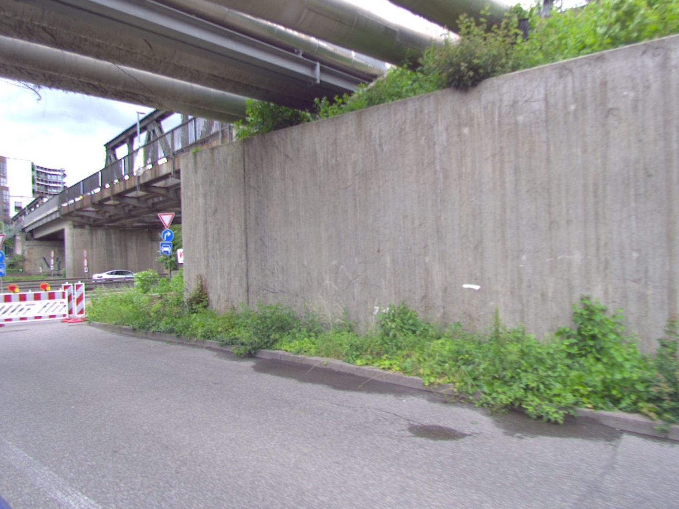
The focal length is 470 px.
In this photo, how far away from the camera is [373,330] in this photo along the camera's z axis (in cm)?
781

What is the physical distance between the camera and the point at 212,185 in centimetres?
1129

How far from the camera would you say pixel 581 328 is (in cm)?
552

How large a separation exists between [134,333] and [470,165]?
8.28 metres

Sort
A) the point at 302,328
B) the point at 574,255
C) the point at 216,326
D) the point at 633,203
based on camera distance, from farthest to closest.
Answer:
the point at 216,326 > the point at 302,328 > the point at 574,255 > the point at 633,203

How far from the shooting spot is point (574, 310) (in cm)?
560

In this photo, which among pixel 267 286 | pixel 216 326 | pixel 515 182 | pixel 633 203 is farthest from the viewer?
pixel 267 286

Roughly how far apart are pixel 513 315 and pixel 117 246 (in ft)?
148

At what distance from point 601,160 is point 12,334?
50.8ft

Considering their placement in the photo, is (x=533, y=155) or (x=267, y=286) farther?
(x=267, y=286)

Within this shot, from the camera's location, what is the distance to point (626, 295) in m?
5.26

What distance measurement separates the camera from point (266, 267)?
32.4 feet

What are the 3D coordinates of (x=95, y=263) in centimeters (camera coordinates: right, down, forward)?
(-2200, 79, 4363)

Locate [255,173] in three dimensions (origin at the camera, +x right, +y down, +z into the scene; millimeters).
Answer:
(-1765, -1649, 10009)

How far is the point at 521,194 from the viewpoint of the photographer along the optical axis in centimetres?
603

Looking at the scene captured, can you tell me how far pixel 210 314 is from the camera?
11247mm

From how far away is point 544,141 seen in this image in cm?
593

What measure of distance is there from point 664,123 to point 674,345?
236 centimetres

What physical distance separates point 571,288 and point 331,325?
13.8ft

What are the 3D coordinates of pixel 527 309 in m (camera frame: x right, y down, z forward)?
(2.45, 0.70, 6.07)

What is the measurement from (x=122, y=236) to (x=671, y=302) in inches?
1851

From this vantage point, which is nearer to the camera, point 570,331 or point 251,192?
point 570,331

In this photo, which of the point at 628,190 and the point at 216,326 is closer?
the point at 628,190
